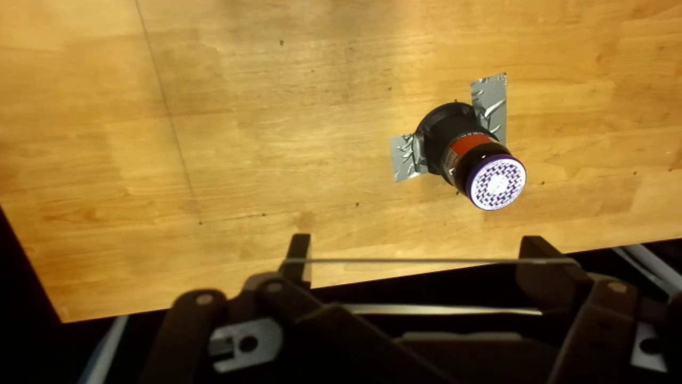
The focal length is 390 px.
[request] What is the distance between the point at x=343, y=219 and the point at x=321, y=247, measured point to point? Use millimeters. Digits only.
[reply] 58
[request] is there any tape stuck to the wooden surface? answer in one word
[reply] yes
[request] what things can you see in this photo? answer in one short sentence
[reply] there's a wooden tabletop, a dark cylindrical object with a patterned round top, some silver tape and a dark gripper.
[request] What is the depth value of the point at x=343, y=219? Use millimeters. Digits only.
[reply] 579
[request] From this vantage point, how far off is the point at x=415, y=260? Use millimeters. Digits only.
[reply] 624
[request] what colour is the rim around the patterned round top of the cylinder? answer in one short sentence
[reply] the rim is purple.
